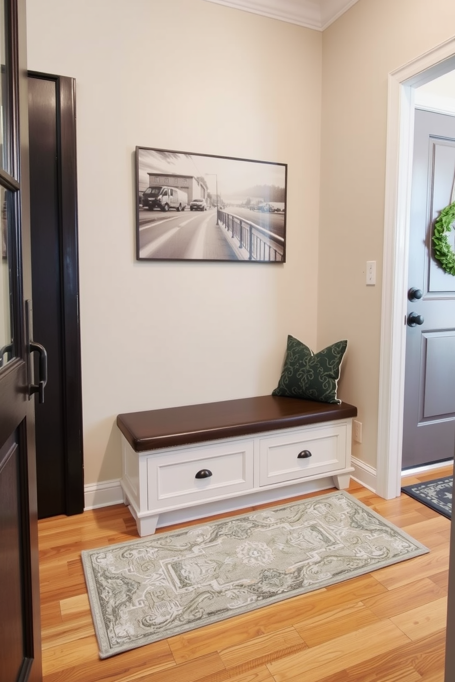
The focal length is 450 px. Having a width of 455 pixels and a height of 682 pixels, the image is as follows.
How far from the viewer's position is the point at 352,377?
2.63 metres

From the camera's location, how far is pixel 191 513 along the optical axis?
221 centimetres

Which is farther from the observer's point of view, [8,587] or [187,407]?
[187,407]

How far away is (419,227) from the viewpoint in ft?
8.59

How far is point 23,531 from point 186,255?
167 cm

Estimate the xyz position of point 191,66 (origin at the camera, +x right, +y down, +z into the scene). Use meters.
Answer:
(-0.19, -1.44, 2.39)

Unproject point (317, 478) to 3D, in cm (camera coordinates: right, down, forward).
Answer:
(48, 74, 245)

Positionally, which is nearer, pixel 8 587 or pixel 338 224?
pixel 8 587

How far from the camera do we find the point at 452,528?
34.9 inches

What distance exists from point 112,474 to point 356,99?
2.42 meters

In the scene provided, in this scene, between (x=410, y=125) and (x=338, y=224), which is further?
(x=338, y=224)

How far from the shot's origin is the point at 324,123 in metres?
2.76

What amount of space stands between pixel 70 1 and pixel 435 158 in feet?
6.75

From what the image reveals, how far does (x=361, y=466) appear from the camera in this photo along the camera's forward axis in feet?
8.45

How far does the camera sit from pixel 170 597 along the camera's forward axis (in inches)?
64.9

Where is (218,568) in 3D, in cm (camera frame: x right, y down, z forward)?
(-4, 91, 181)

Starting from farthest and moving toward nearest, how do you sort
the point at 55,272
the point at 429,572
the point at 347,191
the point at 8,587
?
the point at 347,191 > the point at 55,272 > the point at 429,572 > the point at 8,587

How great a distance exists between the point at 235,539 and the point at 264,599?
39 cm

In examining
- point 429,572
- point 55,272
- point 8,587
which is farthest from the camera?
point 55,272

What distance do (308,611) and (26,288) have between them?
141 centimetres

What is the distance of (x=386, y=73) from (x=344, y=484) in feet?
7.09

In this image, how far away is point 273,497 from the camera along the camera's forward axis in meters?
2.40

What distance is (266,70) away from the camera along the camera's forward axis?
259 cm
